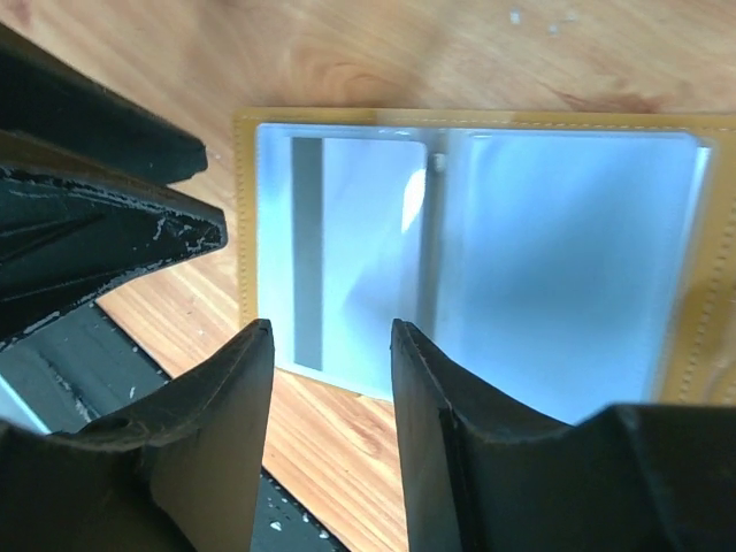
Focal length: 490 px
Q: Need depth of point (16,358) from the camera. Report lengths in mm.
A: 303 mm
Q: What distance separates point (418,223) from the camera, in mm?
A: 156 mm
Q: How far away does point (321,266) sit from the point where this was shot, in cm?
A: 17.6 cm
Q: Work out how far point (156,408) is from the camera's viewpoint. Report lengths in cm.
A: 7.9 cm
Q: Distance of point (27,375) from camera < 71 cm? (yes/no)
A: yes
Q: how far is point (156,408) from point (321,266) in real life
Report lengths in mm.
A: 102 mm
